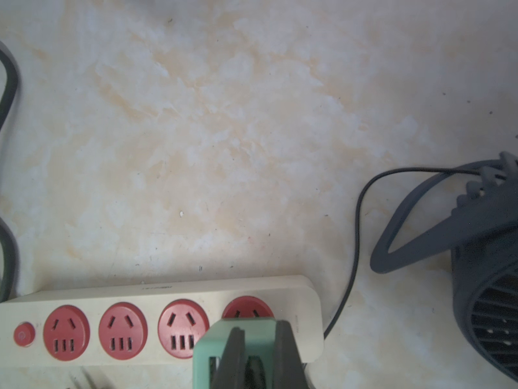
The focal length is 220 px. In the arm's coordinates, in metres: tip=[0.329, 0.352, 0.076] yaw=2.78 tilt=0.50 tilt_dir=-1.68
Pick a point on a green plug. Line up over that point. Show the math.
Green plug: at (207, 349)
Spot straight below the gripper: (255, 298)
Error right in the image: about -0.015 m
Error up in the image: about -0.003 m
Image right, in the arm's axes = (cos(yaw), sin(yaw)) = (cos(2.78), sin(2.78)) = (-0.935, 0.354)
Image up, in the arm's axes = (-sin(yaw), cos(yaw)) = (-0.354, -0.935)
Move = error right * image right + error up * image up = -0.015 * (-0.935, 0.354) + (-0.003) * (-0.354, -0.935) = (0.015, -0.003) m
New position = tip + move = (0.329, 0.352) + (0.015, -0.003) = (0.344, 0.349) m
Distance to move = sqrt(0.015^2 + (-0.003)^2) = 0.015 m
Lined up already (within 0.02 m)? 0.015 < 0.02, so yes
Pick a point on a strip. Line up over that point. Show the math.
Strip: at (153, 293)
Spot straight below the gripper: (255, 298)
Error right in the image: about -0.069 m
Error up in the image: about -0.002 m
Image right, in the arm's axes = (cos(yaw), sin(yaw)) = (cos(2.78), sin(2.78)) = (-0.935, 0.354)
Image up, in the arm's axes = (-sin(yaw), cos(yaw)) = (-0.354, -0.935)
Move = error right * image right + error up * image up = -0.069 * (-0.935, 0.354) + (-0.002) * (-0.354, -0.935) = (0.065, -0.023) m
New position = tip + move = (0.329, 0.352) + (0.065, -0.023) = (0.394, 0.329) m
Distance to move = sqrt(0.065^2 + (-0.023)^2) = 0.069 m
Lined up already (within 0.02 m)? 0.069 >= 0.02, so no
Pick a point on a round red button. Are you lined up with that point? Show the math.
Round red button: at (24, 334)
Spot straight below the gripper: (255, 298)
Error right in the image: about -0.161 m
Error up in the image: about -0.031 m
Image right, in the arm's axes = (cos(yaw), sin(yaw)) = (cos(2.78), sin(2.78)) = (-0.935, 0.354)
Image up, in the arm's axes = (-sin(yaw), cos(yaw)) = (-0.354, -0.935)
Move = error right * image right + error up * image up = -0.161 * (-0.935, 0.354) + (-0.031) * (-0.354, -0.935) = (0.162, -0.028) m
New position = tip + move = (0.329, 0.352) + (0.162, -0.028) = (0.491, 0.324) m
Distance to move = sqrt(0.162^2 + (-0.028)^2) = 0.164 m
Lined up (within 0.02 m)? 0.164 >= 0.02, so no
